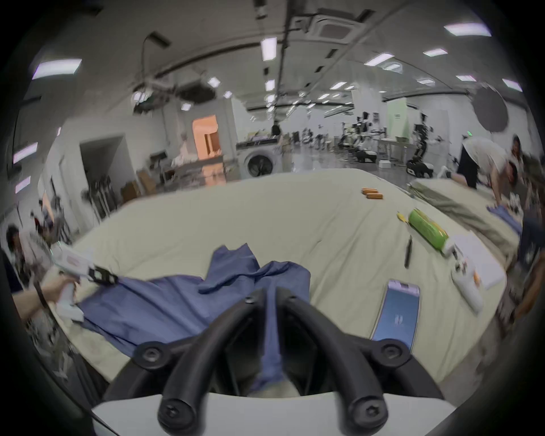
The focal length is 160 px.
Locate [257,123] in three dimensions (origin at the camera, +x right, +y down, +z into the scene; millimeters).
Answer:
(-752, -4794, 7234)

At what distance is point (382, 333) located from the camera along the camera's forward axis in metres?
0.158

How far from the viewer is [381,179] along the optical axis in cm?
79.5

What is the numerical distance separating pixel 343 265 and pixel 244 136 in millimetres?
7990

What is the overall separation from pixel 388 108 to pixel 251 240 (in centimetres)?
635.3

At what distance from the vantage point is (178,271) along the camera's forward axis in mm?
344

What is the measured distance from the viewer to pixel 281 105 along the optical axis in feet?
22.631

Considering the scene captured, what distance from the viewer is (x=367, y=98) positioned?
474.4cm

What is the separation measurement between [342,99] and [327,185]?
8863mm

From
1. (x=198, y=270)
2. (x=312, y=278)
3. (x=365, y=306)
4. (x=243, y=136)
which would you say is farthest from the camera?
(x=243, y=136)

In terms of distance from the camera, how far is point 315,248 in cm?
37.0

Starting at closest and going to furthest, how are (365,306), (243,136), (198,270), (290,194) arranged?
(365,306) → (198,270) → (290,194) → (243,136)

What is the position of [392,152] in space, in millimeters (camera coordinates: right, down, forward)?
(4393, -2443, 4561)

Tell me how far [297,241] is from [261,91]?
882.3 cm

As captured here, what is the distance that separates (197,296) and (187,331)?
7.8 centimetres

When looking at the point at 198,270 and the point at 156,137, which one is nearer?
the point at 198,270

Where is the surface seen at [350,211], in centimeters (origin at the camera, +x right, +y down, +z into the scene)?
(26.2, -2.3, 50.6)

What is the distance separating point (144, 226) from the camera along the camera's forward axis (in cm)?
61.0

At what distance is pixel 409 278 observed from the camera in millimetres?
231

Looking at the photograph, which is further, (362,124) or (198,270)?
(362,124)

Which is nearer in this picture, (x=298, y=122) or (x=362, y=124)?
(x=362, y=124)

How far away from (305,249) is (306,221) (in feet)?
0.443

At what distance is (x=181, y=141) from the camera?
5.721 metres
